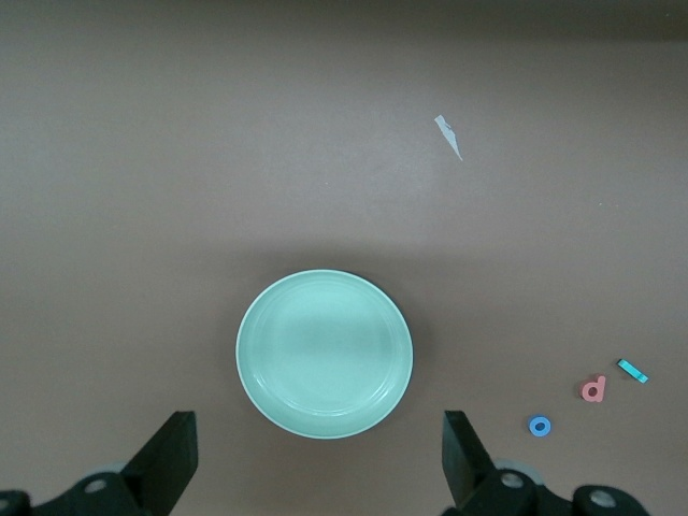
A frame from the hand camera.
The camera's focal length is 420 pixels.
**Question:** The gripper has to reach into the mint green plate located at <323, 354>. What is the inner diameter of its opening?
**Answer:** About 187 millimeters.

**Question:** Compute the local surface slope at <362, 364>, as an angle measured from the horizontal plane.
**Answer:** About 2 deg.

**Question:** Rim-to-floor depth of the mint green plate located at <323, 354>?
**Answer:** About 22 millimeters.

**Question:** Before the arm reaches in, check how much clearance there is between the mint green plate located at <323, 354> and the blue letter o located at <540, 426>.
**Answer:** About 155 millimeters.

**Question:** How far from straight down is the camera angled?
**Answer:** About 8 deg.

